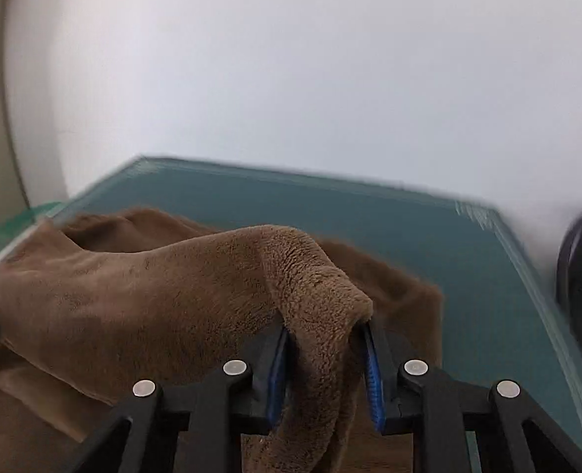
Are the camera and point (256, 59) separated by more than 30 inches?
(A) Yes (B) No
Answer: (B) No
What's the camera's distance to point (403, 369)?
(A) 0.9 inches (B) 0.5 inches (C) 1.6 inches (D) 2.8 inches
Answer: (D) 2.8 inches
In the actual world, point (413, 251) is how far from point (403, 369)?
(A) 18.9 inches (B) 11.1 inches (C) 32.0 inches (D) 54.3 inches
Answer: (B) 11.1 inches
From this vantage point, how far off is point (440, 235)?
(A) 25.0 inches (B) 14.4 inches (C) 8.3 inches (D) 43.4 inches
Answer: (B) 14.4 inches
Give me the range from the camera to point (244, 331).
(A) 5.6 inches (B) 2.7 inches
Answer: (A) 5.6 inches
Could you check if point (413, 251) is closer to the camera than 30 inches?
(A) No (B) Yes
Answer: (B) Yes
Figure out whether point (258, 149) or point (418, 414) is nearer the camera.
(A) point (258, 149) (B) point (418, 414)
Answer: (B) point (418, 414)
